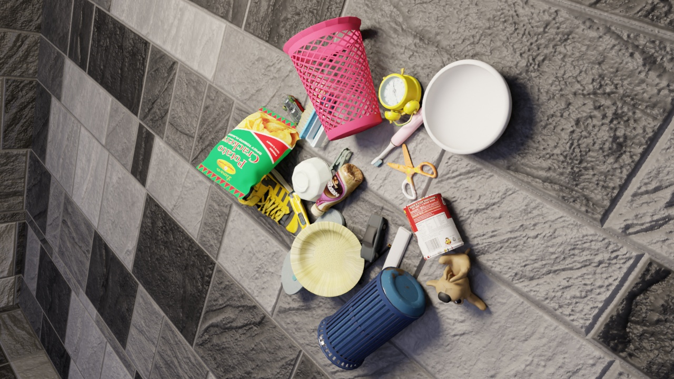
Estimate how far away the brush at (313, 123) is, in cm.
118.9
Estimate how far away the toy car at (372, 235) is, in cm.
112.7
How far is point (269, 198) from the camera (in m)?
1.249
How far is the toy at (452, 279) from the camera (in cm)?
97.9
